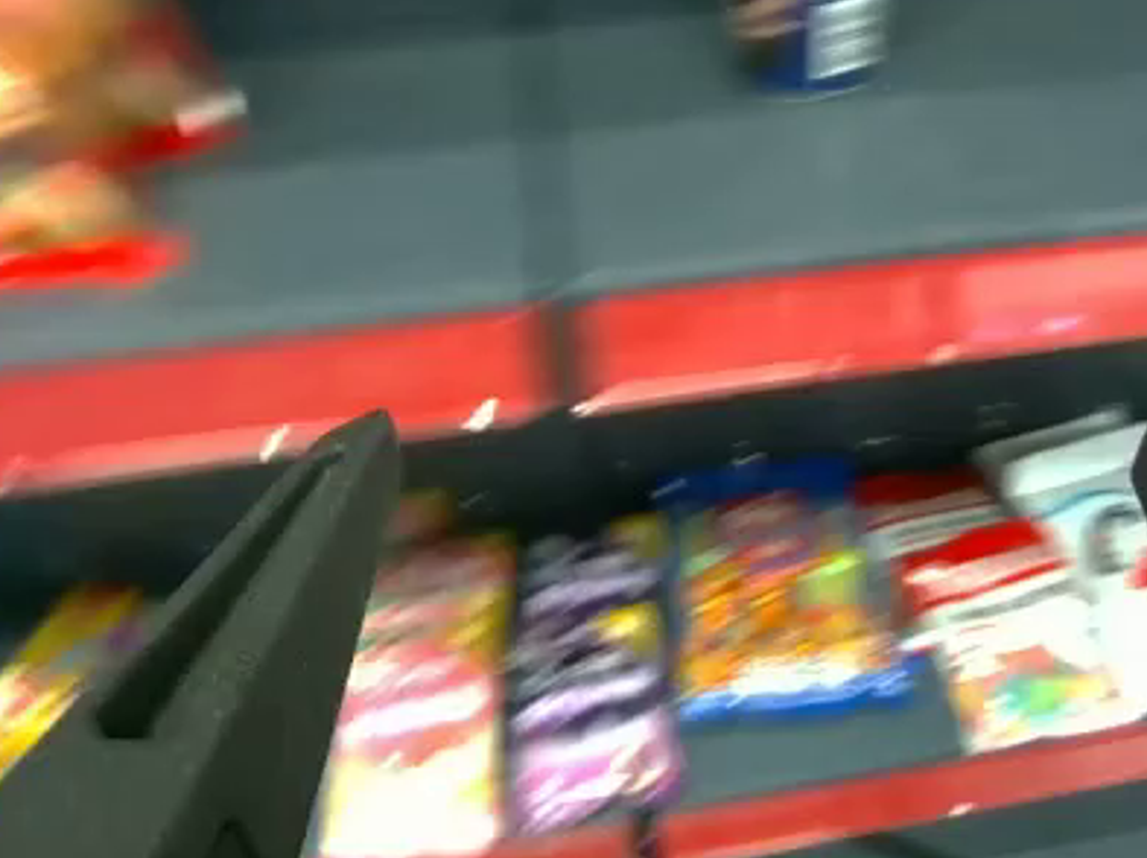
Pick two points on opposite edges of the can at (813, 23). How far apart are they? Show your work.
Real span ≈ 7.4 cm
Edge pixels: (731, 23), (885, 23)
Apparent span = 885 - 731 = 154 px
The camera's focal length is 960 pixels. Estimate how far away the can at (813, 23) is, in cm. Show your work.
Depth = focal length * real span / apparent span = 960 * 7.4 / 154 = 46.1 cm
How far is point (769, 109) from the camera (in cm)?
45.6
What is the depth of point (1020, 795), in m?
0.672
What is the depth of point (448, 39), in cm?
54.7
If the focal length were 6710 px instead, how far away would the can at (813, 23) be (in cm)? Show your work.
Depth = focal length * real span / apparent span = 6710 * 7.4 / 154 = 322.4 cm
